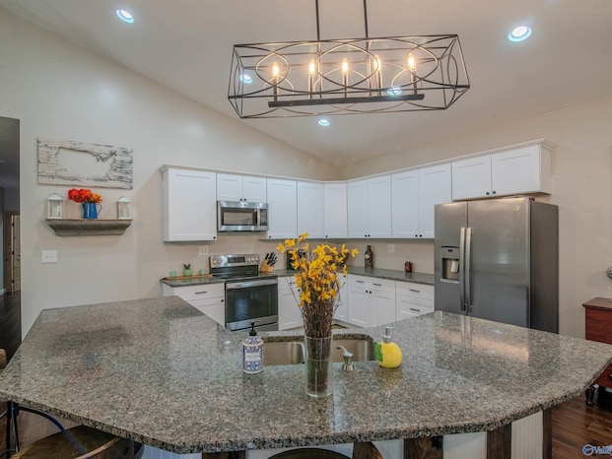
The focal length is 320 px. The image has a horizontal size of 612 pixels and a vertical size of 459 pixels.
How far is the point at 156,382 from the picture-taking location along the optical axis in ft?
4.03

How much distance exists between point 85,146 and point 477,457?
14.3 ft

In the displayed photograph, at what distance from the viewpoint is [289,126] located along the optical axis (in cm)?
457

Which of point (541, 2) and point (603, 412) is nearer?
point (541, 2)

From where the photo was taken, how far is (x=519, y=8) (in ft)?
7.05

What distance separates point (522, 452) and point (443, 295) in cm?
212

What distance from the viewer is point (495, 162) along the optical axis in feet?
10.8

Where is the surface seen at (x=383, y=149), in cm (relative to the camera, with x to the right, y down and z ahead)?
(120, -124, 486)

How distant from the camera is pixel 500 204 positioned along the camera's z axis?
2.88 metres

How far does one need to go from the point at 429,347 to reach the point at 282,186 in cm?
354

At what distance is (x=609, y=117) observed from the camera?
9.55 feet

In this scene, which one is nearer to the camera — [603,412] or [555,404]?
[555,404]

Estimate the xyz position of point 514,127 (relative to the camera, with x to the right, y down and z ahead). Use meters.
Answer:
(2.34, -1.14, 3.53)

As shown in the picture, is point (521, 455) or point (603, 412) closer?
point (521, 455)

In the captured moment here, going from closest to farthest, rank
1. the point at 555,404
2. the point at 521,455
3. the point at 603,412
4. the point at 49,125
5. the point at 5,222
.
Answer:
the point at 555,404
the point at 521,455
the point at 603,412
the point at 49,125
the point at 5,222

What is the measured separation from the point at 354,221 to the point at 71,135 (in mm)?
3788

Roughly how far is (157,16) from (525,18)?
2.94 m

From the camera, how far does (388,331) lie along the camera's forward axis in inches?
55.9

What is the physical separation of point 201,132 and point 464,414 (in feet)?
14.3

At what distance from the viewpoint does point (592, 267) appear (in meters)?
2.98

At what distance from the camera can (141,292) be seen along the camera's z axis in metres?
3.90

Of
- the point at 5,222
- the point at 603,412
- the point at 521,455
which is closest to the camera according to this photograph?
the point at 521,455

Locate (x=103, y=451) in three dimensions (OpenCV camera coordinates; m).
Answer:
(-0.69, 0.76, 1.08)
